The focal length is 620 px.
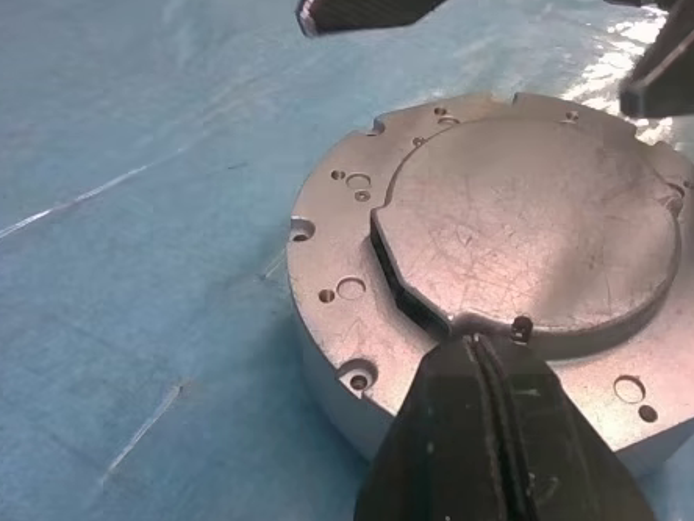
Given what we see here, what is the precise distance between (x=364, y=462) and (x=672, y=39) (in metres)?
0.093

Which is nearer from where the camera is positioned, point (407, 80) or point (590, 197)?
point (590, 197)

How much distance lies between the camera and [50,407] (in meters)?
0.132

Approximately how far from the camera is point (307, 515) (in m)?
0.116

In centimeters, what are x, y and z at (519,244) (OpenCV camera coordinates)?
(3.3, -0.3, 11.5)

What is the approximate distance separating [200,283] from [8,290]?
0.046 m

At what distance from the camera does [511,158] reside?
13.1 cm

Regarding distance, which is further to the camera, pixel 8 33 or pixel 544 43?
pixel 544 43

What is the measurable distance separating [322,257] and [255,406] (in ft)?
0.124

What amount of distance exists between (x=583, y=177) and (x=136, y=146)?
0.146 m

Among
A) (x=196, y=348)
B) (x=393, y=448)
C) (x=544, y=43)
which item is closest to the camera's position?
(x=393, y=448)

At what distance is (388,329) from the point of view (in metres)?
0.111

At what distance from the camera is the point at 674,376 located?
0.100m

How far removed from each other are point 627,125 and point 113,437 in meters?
0.134

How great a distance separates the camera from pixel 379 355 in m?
0.107

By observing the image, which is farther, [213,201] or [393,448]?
[213,201]

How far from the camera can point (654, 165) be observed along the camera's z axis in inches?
5.27

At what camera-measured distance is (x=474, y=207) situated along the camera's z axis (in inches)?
4.81

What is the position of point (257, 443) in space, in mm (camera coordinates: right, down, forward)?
(-18, 38, 127)

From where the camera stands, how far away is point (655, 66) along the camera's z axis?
0.255 ft

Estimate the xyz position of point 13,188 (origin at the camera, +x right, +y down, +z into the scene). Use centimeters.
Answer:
(-9.7, -2.1, 18.9)

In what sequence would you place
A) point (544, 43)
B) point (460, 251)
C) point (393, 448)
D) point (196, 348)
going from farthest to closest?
1. point (544, 43)
2. point (196, 348)
3. point (460, 251)
4. point (393, 448)

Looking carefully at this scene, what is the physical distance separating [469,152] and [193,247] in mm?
81
